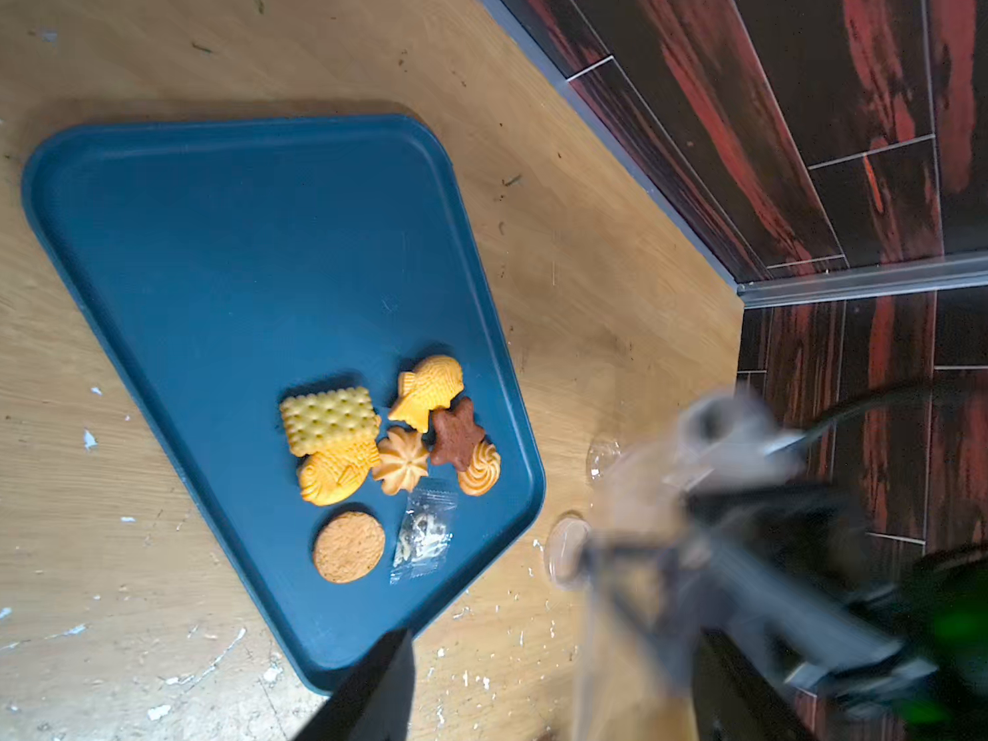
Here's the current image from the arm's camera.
fingers to the blue tray located at 265,259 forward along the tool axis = 0.196 meters
fingertips → the tan cookie located at 350,539 = 0.226 meters
fingertips → the brown star located at 460,434 = 0.244 meters
the blue tray located at 265,259 horizontal side vs hand = left
Wrist-cam up/down from the gripper axis toward the blue tray located at 265,259 = up
